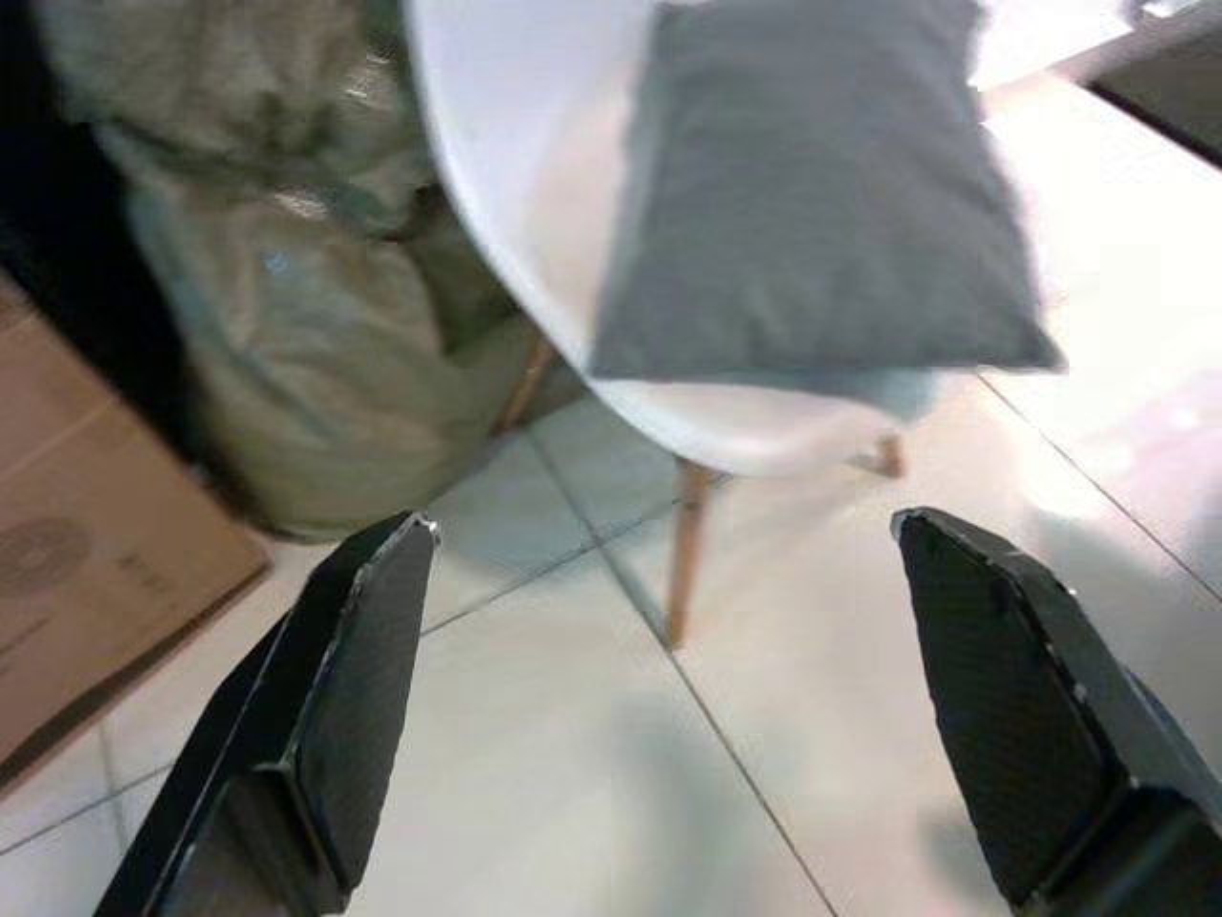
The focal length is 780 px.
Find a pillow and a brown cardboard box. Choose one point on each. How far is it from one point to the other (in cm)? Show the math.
Pillow: at (816, 209), depth ≈ 56.1 cm
Brown cardboard box: at (121, 554), depth ≈ 80.5 cm
Gap in the image plane ≈ 71.7 cm
Depth gap = 80.5 − 56.1 = 24.4 cm
Straight-line distance = √(gap in the image plane² + depth gap²) = √(71.7² + 24.4²) = 75.7 cm
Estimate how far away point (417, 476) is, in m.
0.91
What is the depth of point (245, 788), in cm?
6.5
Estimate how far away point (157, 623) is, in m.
0.89
